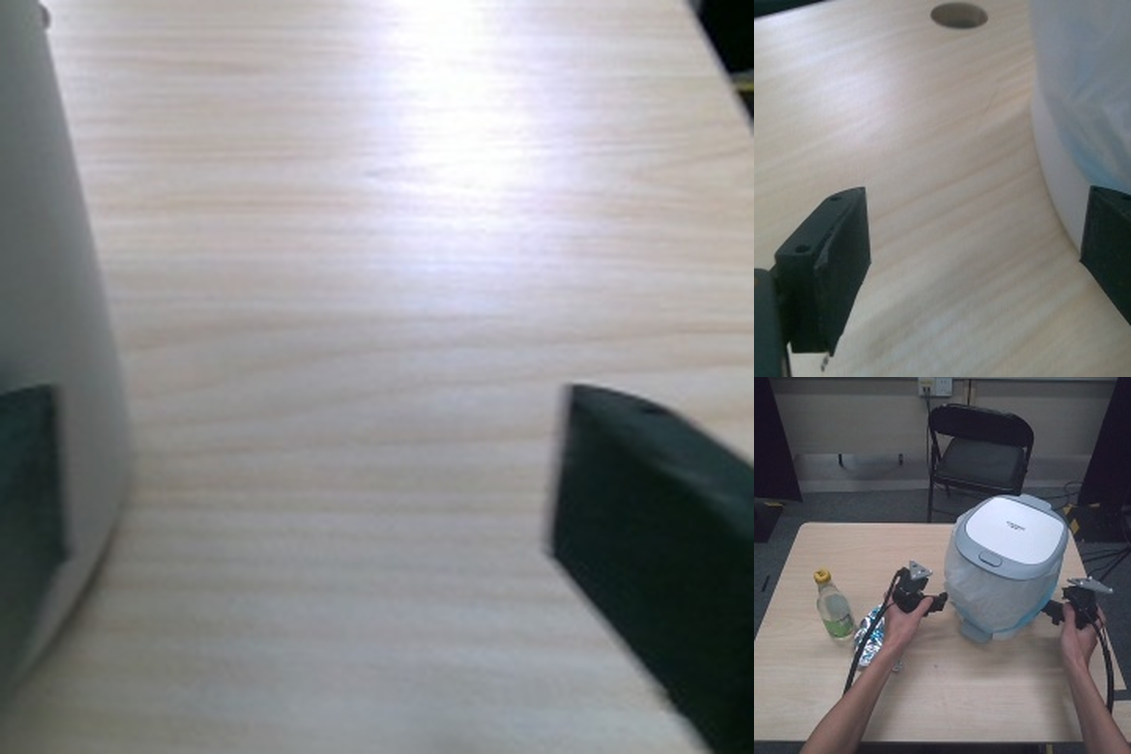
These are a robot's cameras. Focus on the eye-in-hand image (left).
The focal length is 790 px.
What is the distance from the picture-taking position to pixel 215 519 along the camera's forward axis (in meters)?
0.160

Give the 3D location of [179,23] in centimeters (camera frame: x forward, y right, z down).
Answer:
(27.7, -7.1, -12.8)

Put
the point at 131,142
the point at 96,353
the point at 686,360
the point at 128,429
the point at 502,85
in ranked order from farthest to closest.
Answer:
the point at 502,85
the point at 131,142
the point at 686,360
the point at 128,429
the point at 96,353

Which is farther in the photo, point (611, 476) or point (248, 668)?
point (248, 668)

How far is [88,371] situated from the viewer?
0.430 feet

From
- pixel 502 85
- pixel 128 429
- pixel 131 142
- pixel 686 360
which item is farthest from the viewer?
pixel 502 85

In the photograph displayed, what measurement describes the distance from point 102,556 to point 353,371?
2.78 inches

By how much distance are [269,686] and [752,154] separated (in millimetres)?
205

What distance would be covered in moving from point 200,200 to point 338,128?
5.2 cm

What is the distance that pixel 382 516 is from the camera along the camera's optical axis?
0.165 m

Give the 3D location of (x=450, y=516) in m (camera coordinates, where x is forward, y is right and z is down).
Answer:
(0.166, 0.014, 0.029)

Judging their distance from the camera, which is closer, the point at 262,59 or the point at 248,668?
the point at 248,668

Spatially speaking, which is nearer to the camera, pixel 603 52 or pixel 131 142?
pixel 131 142

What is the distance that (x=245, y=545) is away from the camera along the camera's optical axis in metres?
0.157

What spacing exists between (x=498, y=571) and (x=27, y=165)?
0.115 meters

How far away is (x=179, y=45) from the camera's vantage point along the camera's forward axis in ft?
0.880

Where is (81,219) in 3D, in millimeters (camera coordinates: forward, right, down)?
(125, -49, -26)

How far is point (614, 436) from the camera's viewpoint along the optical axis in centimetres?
9.2

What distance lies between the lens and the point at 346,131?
243 mm

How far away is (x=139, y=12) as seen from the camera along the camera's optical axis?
0.280 meters

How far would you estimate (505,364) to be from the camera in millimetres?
192

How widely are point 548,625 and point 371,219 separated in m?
0.115

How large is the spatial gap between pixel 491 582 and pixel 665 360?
7.2 cm
